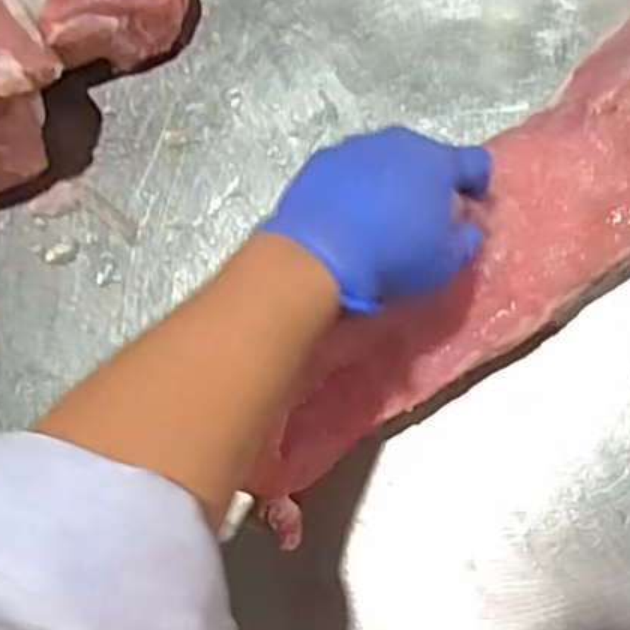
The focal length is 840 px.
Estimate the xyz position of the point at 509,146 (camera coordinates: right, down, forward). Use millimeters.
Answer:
(122, -103, 530)

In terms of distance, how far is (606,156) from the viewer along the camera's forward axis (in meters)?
0.506

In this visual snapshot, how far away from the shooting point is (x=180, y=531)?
305mm

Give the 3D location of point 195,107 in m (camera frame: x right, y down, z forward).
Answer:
(-0.077, -0.139, 0.636)

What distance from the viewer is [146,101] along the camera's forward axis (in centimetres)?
64.7

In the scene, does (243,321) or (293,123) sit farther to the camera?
(293,123)

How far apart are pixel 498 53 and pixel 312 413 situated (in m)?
0.279

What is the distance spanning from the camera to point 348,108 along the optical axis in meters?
0.613

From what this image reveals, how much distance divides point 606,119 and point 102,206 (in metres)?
0.350

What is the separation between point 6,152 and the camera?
2.048 feet

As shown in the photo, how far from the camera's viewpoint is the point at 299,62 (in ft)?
2.048

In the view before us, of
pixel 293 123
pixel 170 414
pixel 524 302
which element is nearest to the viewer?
pixel 170 414

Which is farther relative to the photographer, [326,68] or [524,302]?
[326,68]

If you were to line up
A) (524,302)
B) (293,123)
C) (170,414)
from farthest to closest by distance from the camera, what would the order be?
(293,123)
(524,302)
(170,414)

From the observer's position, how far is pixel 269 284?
1.226 ft

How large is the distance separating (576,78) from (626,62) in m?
0.033

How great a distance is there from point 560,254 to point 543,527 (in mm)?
179

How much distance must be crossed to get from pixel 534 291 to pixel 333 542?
0.213 m

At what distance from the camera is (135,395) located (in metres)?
0.344

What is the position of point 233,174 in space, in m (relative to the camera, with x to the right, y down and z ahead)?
(-0.052, -0.093, 0.624)

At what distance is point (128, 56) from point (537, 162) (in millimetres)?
296

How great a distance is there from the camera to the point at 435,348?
50.9 cm

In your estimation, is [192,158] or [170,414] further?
[192,158]
